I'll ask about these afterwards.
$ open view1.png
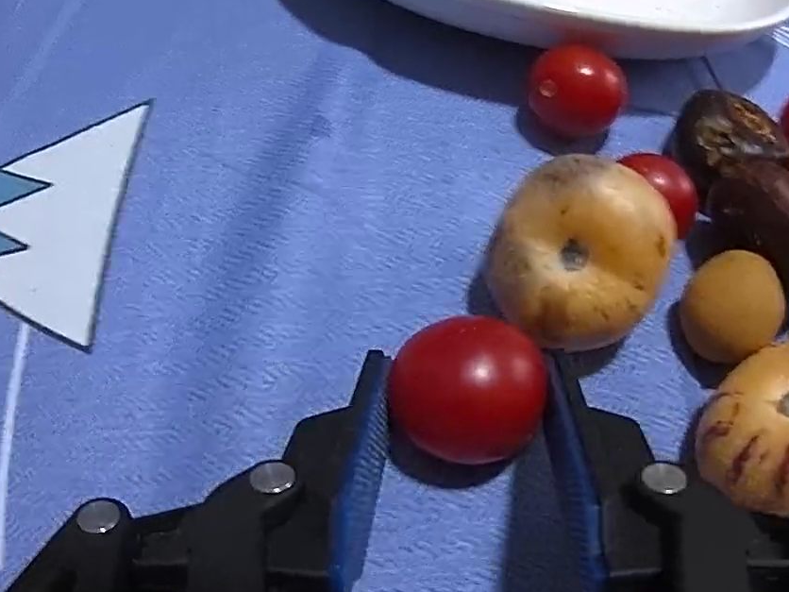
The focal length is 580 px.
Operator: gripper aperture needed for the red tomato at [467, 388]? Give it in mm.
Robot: 31
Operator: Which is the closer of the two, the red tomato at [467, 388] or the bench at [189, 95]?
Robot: red tomato
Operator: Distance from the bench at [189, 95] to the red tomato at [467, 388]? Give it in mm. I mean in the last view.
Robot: 143
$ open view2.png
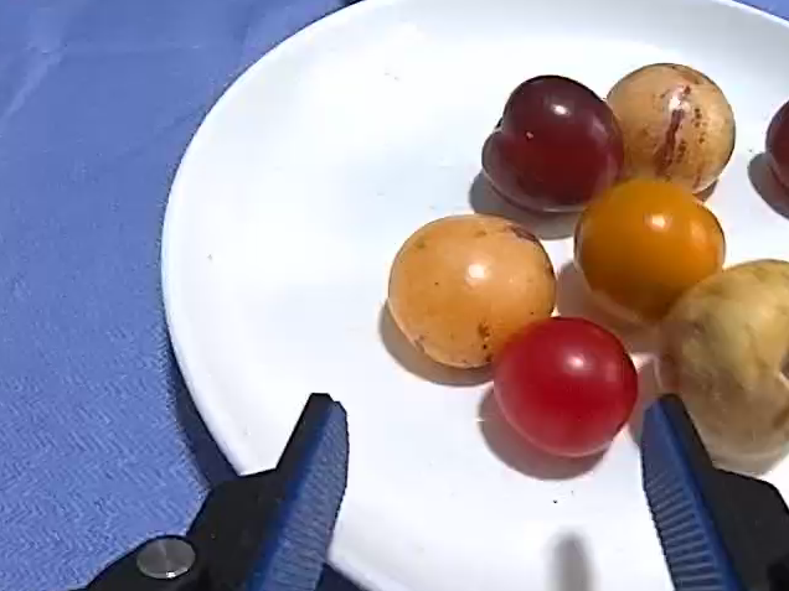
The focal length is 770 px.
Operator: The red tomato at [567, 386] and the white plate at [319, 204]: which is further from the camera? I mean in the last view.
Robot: white plate
